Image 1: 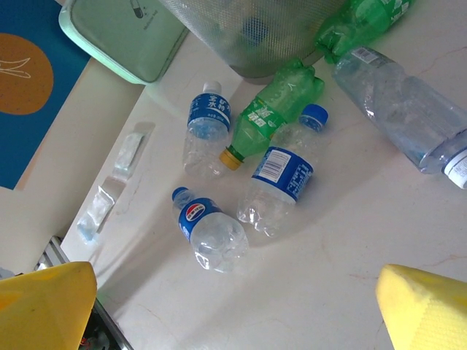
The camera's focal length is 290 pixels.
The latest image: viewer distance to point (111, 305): 46 centimetres.
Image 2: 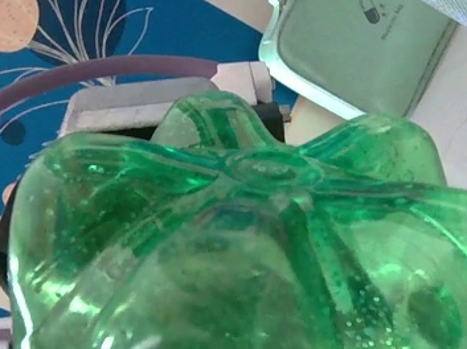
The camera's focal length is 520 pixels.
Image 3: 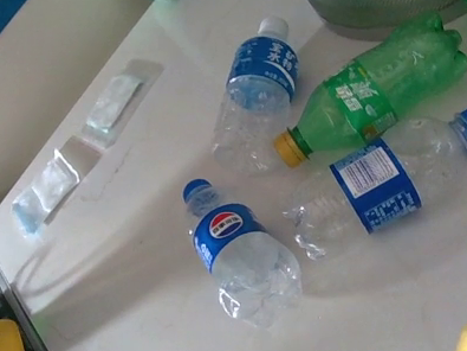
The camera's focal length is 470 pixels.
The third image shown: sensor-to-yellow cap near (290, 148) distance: 38 centimetres.
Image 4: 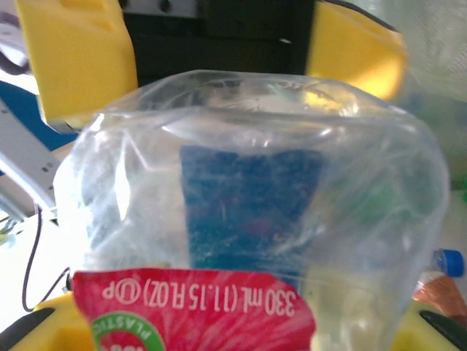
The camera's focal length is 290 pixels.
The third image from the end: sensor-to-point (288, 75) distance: 71 centimetres.
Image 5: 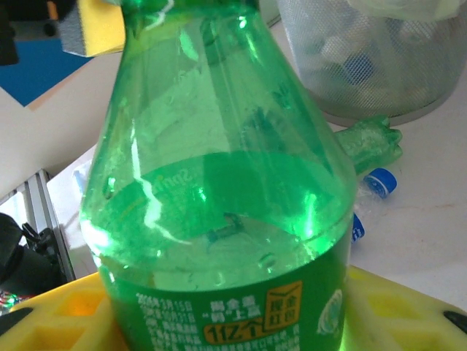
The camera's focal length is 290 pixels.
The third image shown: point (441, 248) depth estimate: 32 centimetres.
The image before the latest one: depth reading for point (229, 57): 15 centimetres.
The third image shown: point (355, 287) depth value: 34 centimetres.
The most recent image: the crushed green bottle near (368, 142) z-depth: 32 centimetres.
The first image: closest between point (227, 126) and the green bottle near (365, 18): The green bottle near (365, 18).
